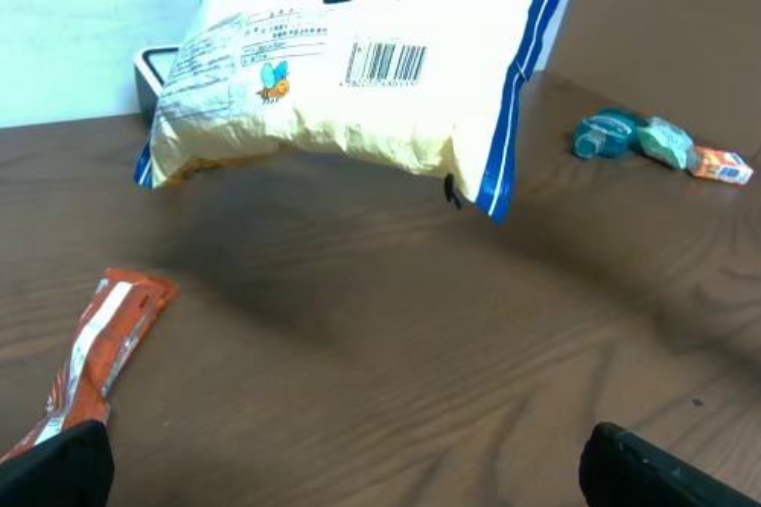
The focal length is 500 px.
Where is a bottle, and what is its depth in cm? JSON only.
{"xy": [604, 134], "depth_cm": 69.1}
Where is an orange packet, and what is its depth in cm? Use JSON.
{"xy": [131, 297], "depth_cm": 35.6}
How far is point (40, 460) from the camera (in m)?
0.08
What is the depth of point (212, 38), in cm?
21.8
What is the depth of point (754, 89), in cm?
75.4
